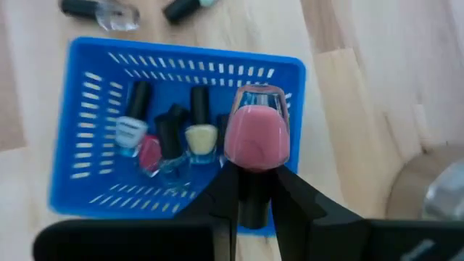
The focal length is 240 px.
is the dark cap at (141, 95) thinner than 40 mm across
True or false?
true
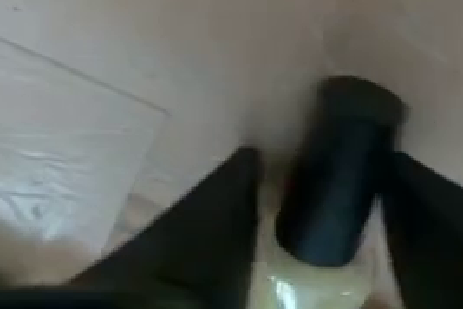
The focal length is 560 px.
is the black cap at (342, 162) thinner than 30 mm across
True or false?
true
